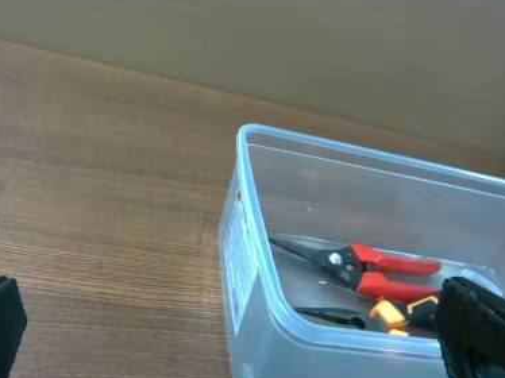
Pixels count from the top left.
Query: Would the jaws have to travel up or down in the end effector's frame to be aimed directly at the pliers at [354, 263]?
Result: down
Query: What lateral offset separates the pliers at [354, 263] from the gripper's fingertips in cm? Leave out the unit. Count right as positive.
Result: 10.2
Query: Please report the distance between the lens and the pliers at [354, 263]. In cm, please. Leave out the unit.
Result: 36.6
